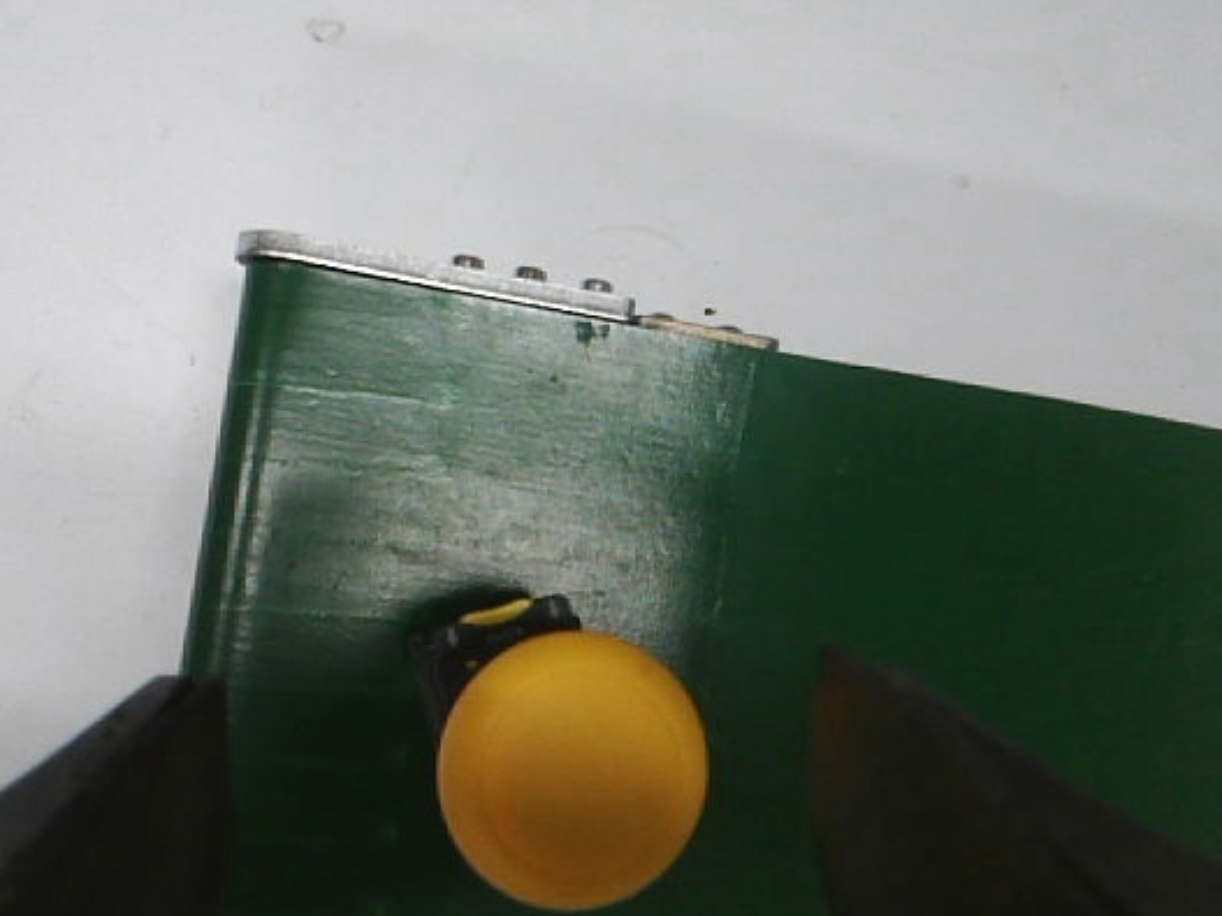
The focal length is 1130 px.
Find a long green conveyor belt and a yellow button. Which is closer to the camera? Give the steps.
Long green conveyor belt: pixel (736, 509), depth ≈ 24.0 cm
Yellow button: pixel (534, 798), depth ≈ 17.0 cm
Comparison: 17.0 < 24.0
Closer to the camera: yellow button
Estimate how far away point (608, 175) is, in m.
0.306
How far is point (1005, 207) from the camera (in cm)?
32.5
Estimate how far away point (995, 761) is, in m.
0.093
